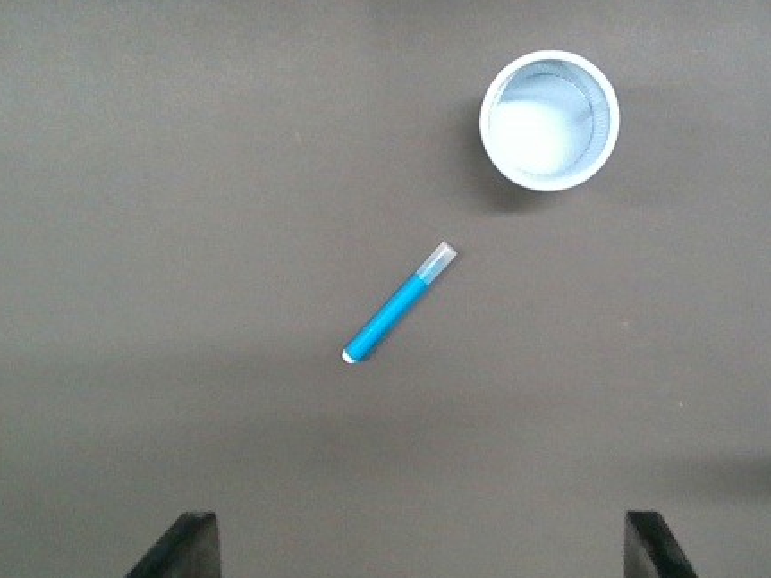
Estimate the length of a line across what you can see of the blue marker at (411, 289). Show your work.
Physical size ≈ 13.0 cm
Edges: (347, 361), (450, 247)
Size in pixels = √((450 - 347)² + (361 - 247)²) = 154 px
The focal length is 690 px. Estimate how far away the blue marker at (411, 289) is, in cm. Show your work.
Distance from the camera = focal length · physical size / size in pixels = 690 · 13.0 / 154 = 58.2 cm
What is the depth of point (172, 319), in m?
0.604
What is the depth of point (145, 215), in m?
0.585
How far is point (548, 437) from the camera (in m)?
0.605
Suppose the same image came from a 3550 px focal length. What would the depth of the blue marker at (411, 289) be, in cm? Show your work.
Distance from the camera = focal length · physical size / size in pixels = 3550 · 13.0 / 154 = 299.7 cm
